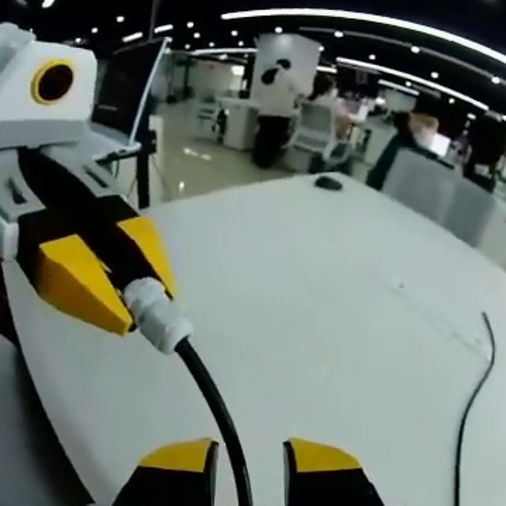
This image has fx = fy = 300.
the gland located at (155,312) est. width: 1.7 cm
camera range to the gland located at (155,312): 10.7 cm
